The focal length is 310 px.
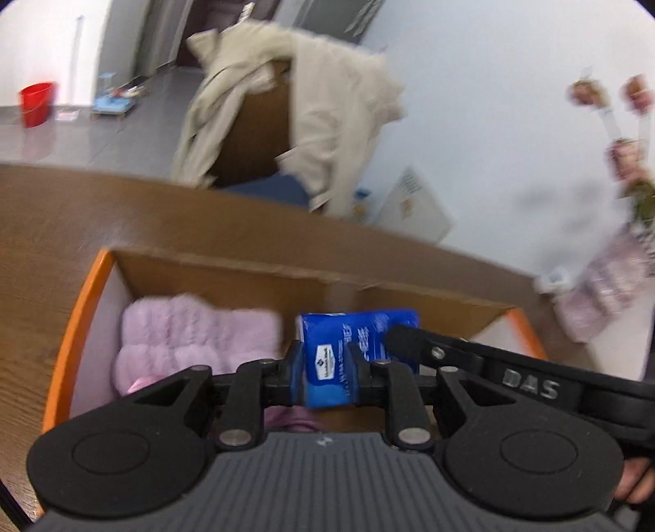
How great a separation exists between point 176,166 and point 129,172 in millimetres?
927

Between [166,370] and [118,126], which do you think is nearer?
[166,370]

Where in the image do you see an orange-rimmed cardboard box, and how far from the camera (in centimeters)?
(77,323), 9.8 centimeters

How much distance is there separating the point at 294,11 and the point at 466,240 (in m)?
3.734

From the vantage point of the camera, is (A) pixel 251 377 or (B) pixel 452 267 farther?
(B) pixel 452 267

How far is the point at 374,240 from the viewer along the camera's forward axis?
0.378m

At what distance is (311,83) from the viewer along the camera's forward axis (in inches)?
26.36

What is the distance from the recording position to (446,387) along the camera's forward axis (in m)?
0.082

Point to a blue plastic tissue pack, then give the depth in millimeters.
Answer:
[360,327], 165 millimeters

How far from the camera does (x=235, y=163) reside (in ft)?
2.473

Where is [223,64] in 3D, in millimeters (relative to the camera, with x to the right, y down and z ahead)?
(-251, -510, 587)

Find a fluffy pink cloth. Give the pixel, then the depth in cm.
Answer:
(192, 339), 14.8 cm

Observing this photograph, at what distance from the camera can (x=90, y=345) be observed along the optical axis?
0.343 feet

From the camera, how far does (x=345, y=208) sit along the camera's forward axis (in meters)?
0.871

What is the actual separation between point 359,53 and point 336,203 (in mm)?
436

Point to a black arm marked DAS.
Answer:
[528,384]

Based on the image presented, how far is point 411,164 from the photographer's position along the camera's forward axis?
4.062 ft

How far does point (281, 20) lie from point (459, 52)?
3147 millimetres

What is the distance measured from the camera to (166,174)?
1.499 metres

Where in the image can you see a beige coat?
[327,102]

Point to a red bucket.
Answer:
[37, 102]

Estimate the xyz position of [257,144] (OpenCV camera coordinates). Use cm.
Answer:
(-18.1, -33.9, 74.2)

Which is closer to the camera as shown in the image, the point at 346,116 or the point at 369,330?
the point at 369,330
